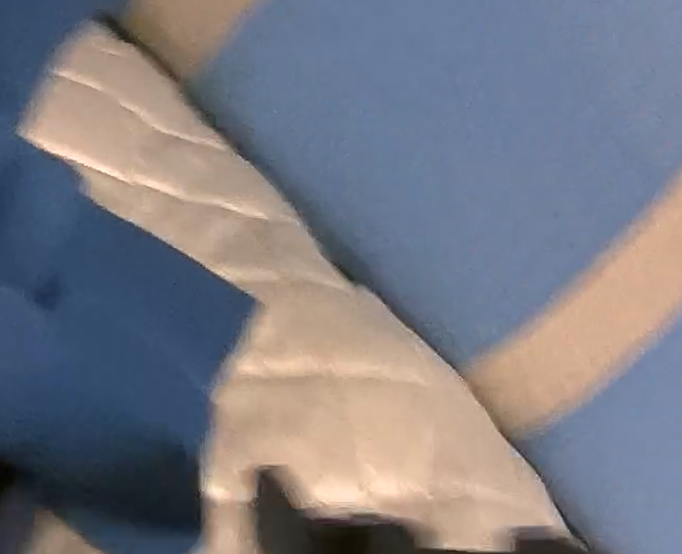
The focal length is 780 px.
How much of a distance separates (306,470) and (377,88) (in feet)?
0.560

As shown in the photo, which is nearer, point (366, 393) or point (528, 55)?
point (366, 393)

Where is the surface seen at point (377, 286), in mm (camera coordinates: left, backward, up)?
(-16, -353, -4)

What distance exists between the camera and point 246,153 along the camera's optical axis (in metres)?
0.351

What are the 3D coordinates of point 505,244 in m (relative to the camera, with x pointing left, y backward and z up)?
(-0.072, -0.341, 0.014)

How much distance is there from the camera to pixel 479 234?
1.119 ft

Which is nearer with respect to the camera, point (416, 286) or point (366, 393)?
point (366, 393)

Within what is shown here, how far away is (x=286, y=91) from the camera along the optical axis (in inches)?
13.28

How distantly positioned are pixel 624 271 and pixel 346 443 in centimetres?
16.2

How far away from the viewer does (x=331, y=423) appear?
0.824ft

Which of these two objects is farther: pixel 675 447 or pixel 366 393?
pixel 675 447

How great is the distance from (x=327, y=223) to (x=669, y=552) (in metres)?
0.239

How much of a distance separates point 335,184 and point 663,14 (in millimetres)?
168

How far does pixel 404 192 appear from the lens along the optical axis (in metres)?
0.341

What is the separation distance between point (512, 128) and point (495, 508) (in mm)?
153

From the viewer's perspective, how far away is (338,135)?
1.111ft

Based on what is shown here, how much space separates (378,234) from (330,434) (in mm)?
121

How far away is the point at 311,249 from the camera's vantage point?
330 mm

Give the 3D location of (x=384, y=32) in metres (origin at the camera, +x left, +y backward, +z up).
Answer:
(-0.021, -0.327, 0.102)

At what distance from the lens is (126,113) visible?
30.3 cm

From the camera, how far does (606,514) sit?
364mm
